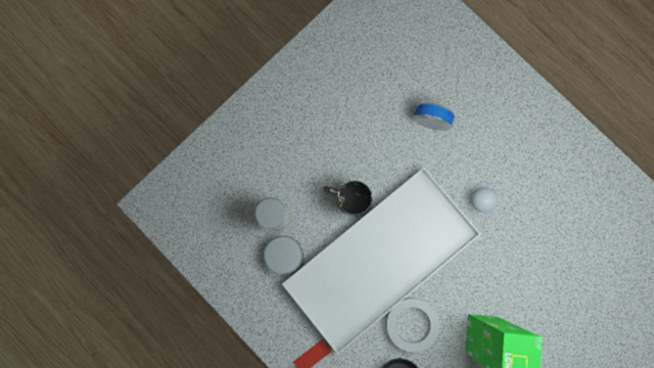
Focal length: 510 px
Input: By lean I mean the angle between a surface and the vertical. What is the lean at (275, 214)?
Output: 90°.
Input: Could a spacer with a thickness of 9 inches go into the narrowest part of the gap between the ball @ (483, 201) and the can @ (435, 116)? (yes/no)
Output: No.
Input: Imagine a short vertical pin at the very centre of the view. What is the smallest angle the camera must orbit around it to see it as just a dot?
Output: 6°.
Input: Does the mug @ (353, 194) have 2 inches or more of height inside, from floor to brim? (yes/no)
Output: Yes.
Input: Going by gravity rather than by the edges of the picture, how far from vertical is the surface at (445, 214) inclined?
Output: 90°.
